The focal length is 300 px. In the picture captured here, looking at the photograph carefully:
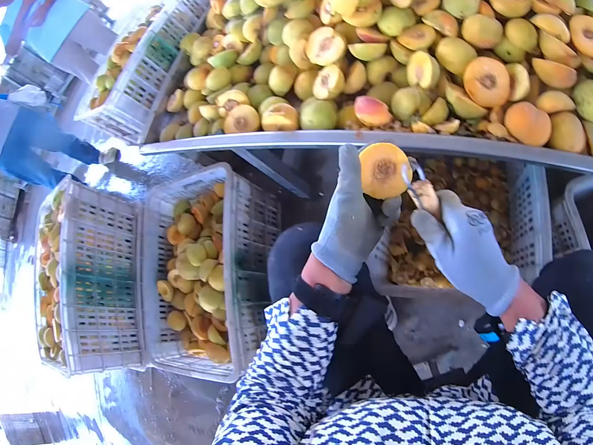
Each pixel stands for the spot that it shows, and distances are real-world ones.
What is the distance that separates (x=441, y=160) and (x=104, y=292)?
0.982m

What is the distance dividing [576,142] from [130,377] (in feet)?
5.268

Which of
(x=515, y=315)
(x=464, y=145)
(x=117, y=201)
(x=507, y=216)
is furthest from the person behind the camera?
(x=117, y=201)

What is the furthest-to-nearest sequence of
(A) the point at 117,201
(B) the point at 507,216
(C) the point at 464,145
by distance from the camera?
1. (A) the point at 117,201
2. (B) the point at 507,216
3. (C) the point at 464,145

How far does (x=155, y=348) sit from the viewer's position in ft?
2.355

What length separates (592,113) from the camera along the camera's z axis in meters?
0.227

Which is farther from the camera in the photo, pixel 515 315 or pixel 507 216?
pixel 507 216

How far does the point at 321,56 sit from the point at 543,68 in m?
0.339

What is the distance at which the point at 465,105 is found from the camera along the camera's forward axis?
0.320m

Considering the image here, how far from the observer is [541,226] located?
394 millimetres

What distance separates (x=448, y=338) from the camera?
0.629 meters

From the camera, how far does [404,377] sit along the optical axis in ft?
1.419

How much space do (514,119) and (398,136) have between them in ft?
0.534

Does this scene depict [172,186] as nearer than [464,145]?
No

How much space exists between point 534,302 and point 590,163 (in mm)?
232

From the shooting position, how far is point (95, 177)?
150.9 cm

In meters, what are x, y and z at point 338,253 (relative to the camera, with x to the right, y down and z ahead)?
(0.044, 0.033, 0.307)

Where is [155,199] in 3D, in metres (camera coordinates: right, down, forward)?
(-0.443, -0.070, 0.847)

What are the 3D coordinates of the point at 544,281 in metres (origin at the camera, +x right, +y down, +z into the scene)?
(0.317, 0.078, 0.280)

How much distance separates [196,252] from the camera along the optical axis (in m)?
0.712

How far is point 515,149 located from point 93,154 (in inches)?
74.10

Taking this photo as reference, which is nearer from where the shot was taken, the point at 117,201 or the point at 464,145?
the point at 464,145

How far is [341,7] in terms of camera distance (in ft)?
1.157
